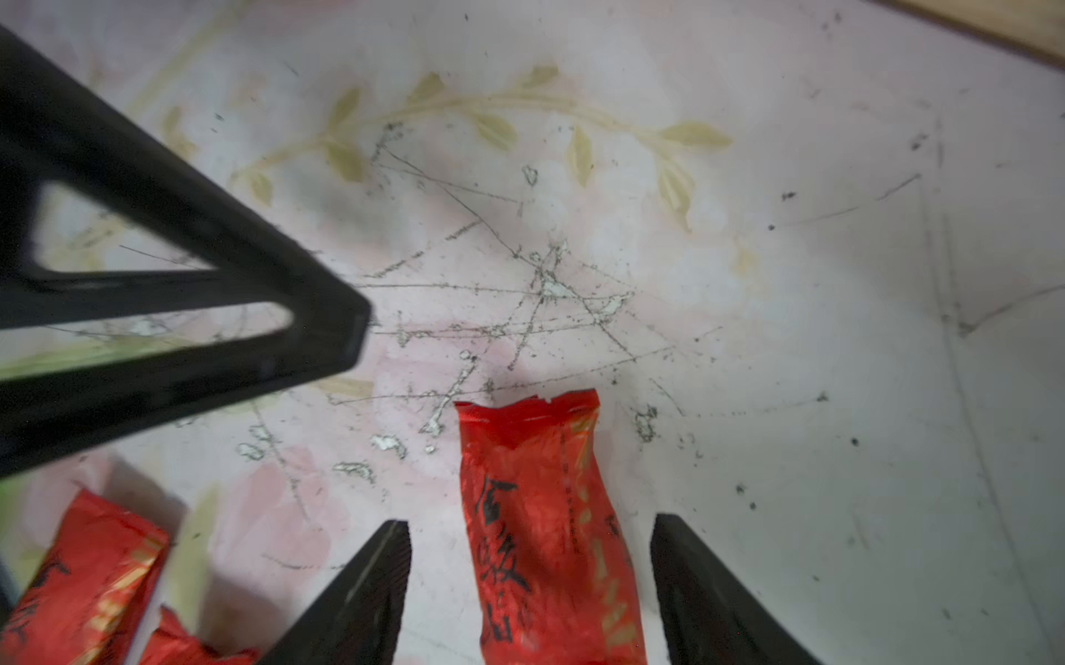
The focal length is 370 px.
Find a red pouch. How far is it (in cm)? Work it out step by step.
Pixel: (552, 564)
Edges: (470, 544), (618, 525)
Apparent span = √((618 − 470)² + (544 − 525)²) = 149 px
Actual span ≈ 5.1 cm
Distance from the camera = focal length × actual span ÷ apparent span = 370 × 5.1 ÷ 149 = 12.7 cm
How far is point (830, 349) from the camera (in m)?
0.136
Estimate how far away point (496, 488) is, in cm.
12.6
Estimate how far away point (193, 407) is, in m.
0.061
